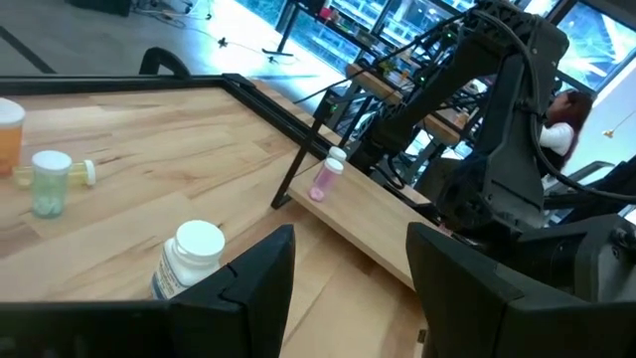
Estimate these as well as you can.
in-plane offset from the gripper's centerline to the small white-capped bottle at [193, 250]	0.110 meters to the left; 0.080 meters down
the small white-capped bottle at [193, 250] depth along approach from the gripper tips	0.120 meters
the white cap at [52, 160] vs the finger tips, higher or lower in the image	higher
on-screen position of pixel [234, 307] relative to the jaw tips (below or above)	below
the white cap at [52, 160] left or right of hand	left
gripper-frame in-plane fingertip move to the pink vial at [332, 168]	0.004 meters to the right; 0.077 meters down
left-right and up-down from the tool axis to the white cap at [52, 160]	0.244 meters to the left; 0.021 meters down
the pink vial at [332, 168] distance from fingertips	0.330 meters
